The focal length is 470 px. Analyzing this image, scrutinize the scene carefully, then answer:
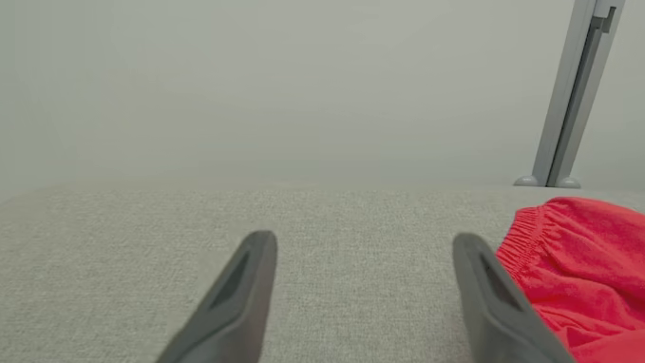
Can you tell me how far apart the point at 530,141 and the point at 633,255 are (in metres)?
0.475

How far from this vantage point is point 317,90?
710mm

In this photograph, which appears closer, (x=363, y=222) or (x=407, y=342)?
(x=407, y=342)

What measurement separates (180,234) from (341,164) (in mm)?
423

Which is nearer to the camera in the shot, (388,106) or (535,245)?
(535,245)

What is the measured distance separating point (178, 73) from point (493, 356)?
719 mm

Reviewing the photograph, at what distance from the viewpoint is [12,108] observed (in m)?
0.788

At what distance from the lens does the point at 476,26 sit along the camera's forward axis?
25.14 inches

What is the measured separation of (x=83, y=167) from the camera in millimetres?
821

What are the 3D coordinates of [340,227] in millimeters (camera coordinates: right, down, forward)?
(15, 37, 365)

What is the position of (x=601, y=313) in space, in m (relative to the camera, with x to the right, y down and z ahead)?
(0.152, 0.071, 0.231)

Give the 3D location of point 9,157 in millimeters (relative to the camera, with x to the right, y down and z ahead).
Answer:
(-520, -39, 830)

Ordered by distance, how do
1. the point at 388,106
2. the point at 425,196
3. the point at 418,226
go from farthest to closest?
the point at 388,106 > the point at 425,196 > the point at 418,226

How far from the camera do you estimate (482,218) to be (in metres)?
0.375

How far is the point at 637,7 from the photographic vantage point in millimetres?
600

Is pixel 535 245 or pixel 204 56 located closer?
pixel 535 245

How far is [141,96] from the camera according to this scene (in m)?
0.751

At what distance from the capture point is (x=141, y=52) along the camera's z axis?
0.719m

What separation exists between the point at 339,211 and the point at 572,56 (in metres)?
0.473

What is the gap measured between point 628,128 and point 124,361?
0.740 metres

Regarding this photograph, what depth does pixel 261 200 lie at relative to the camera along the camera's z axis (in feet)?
1.372

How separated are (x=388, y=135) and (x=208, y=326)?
668 millimetres

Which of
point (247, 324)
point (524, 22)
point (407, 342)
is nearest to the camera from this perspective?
point (247, 324)
